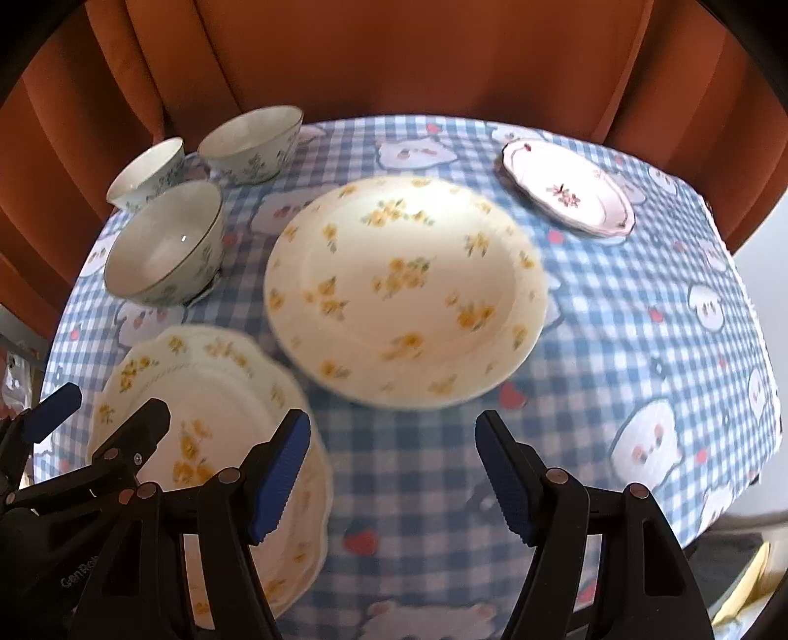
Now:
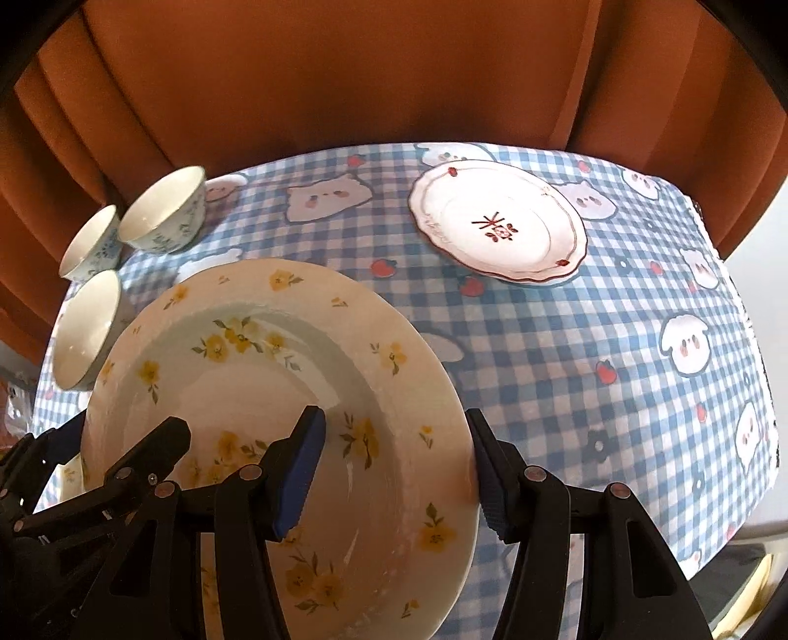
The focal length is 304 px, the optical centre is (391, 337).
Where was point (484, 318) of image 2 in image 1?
[568, 260]
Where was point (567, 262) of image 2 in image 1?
[623, 226]
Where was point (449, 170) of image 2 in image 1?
[525, 146]
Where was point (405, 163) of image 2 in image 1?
[478, 137]
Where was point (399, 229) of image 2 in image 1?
[489, 185]
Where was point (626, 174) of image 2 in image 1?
[651, 170]
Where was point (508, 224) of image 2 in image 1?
[572, 194]
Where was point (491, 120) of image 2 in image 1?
[547, 111]
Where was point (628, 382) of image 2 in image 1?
[670, 324]
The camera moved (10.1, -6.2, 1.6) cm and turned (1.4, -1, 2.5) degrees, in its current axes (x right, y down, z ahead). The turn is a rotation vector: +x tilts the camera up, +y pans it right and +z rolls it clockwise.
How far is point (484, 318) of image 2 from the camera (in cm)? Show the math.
In image 1: (568, 260)
Lens distortion: too large to triangulate
Estimated depth ≈ 24.2 cm
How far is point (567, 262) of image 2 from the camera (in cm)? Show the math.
In image 1: (623, 226)
Lens distortion: too large to triangulate
Estimated depth ≈ 22.6 cm
